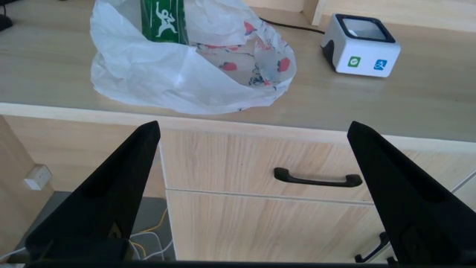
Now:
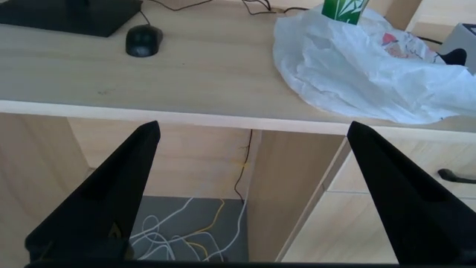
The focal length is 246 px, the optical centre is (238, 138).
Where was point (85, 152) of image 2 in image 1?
[27, 147]
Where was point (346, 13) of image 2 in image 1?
out of view
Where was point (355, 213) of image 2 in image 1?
[215, 214]
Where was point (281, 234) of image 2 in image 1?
hidden
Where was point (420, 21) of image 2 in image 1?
hidden
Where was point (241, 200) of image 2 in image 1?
hidden
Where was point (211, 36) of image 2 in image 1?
[72, 26]
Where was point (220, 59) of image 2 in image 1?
[56, 47]
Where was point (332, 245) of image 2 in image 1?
[216, 249]
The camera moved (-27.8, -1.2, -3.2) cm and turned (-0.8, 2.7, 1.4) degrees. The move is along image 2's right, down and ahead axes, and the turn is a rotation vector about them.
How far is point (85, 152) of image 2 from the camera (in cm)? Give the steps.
Same point in image 1: (27, 147)
Lens distortion: small
Without the rotation = (27, 147) rotated by (0.8, -2.7, -1.4) degrees = (6, 149)
Disparity in x = 6 - 85 = -79 px
Pixels from centre = 6 - 238 = -232 px
Depth = (focal length · move right - pixels from centre · move ahead) / disparity = (246 · (-27.8) - (-232) · (-3.2)) / (-79) = (-6838.8 - 742.4) / (-79) = -7581.2 / (-79) = 96.0 cm
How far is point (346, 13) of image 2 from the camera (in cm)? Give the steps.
Same point in image 1: out of view, so can't triangulate
Depth by eye ≈ 33.3 cm
